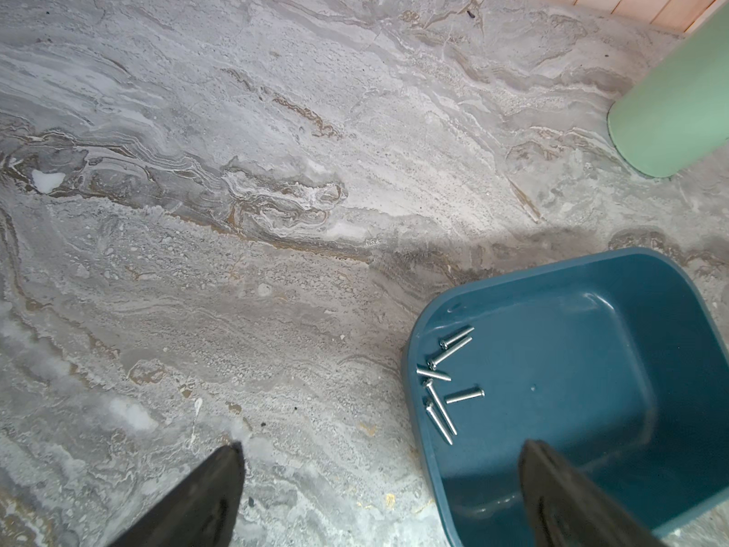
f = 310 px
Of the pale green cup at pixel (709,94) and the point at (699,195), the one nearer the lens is the pale green cup at pixel (709,94).
